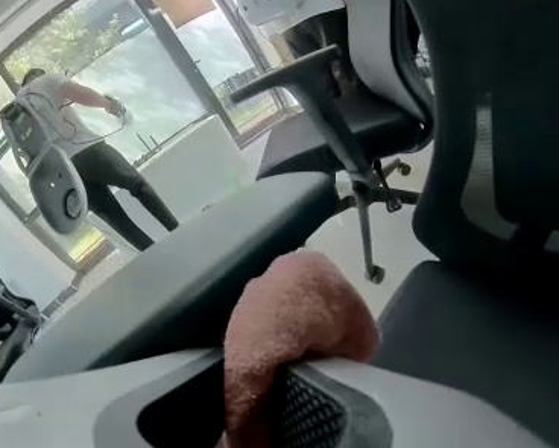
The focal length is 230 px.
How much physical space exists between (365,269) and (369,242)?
0.373 ft

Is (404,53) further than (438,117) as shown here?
Yes

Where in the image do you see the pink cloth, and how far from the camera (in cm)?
[286, 334], 8.3 cm

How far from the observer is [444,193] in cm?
23.8

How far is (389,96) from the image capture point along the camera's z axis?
63.9cm

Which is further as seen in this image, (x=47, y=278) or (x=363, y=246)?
(x=47, y=278)

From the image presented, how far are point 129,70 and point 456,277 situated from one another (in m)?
2.979

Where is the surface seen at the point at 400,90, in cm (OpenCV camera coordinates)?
(30.6, -33.1, 50.4)

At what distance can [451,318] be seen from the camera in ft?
0.671

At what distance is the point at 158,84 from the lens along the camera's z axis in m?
2.095

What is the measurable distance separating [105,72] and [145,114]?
2.145ft

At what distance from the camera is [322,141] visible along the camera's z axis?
57.0 centimetres

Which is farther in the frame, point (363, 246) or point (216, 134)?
point (216, 134)

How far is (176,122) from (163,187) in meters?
1.053

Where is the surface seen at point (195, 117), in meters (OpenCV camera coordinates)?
(-0.957, -1.251, 2.421)

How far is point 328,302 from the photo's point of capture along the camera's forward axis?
9.7cm

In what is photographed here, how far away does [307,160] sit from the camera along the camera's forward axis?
1.903 feet

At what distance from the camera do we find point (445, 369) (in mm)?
165
